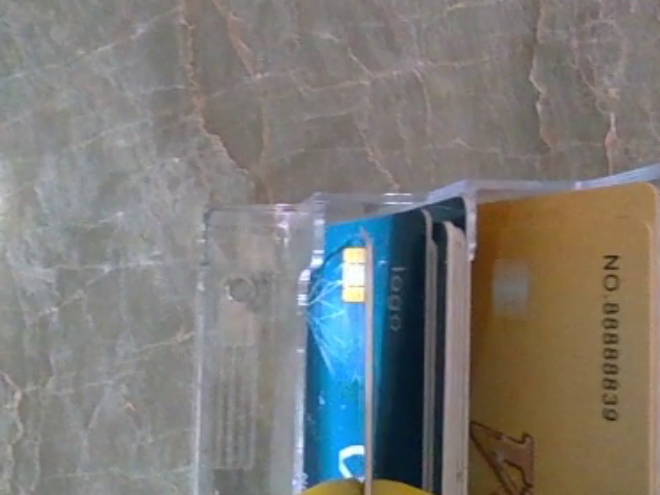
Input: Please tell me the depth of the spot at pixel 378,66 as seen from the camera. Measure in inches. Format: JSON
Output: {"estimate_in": 8}
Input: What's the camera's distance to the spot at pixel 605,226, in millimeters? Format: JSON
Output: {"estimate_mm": 102}
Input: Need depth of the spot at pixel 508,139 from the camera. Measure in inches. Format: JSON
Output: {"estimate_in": 8}
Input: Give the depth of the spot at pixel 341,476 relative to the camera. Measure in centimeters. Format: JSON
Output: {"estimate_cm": 14}
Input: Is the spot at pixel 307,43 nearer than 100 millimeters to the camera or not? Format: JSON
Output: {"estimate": false}
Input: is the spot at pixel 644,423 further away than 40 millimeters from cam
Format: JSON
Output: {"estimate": true}
